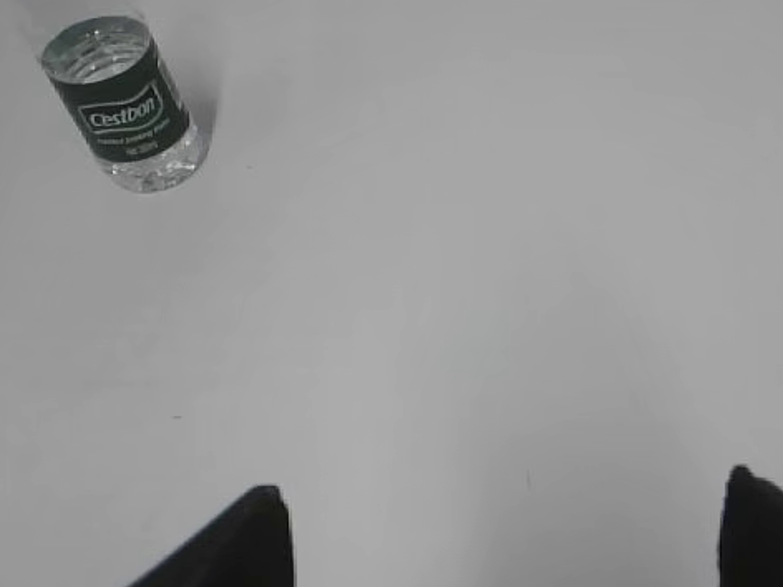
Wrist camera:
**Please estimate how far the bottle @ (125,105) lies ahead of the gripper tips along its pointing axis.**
Approx. 367mm.

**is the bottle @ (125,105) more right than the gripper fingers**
nope

